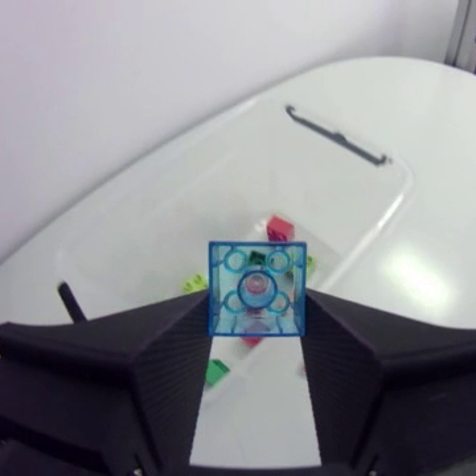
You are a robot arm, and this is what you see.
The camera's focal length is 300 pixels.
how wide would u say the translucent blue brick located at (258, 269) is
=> 1.2 inches, roughly.
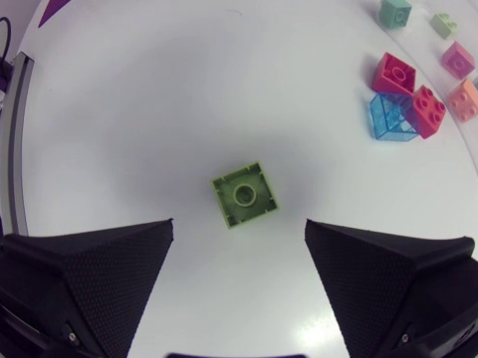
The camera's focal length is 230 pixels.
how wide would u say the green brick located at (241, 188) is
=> 1.2 inches, roughly.
